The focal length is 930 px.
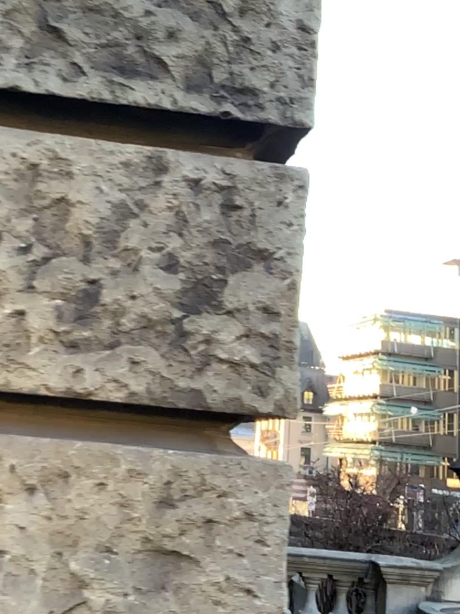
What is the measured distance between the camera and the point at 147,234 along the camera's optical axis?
155 cm

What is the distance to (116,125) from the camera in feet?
5.34

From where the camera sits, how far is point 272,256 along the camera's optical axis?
160 cm

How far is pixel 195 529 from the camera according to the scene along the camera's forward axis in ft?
4.91

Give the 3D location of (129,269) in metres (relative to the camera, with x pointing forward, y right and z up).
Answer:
(1.54, -0.17, 0.06)

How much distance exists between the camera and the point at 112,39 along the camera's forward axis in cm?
159

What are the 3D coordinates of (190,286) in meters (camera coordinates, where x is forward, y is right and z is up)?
(1.55, -0.07, 0.03)

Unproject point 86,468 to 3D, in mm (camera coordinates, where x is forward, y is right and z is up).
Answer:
(1475, -224, -250)

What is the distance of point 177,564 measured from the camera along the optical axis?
4.89ft

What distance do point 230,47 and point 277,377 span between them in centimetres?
58

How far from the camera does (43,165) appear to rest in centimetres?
153

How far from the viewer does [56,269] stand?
1.52 meters

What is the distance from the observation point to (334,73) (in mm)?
1692
